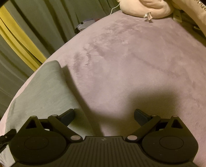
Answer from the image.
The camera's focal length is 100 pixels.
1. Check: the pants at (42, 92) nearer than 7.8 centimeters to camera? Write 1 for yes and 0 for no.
0
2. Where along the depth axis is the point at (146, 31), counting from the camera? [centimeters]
25.5 centimeters
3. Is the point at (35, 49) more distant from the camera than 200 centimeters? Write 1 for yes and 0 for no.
0
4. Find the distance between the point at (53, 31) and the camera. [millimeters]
880 millimeters
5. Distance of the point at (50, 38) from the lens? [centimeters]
91.0 centimeters
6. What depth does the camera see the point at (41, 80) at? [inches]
7.9 inches
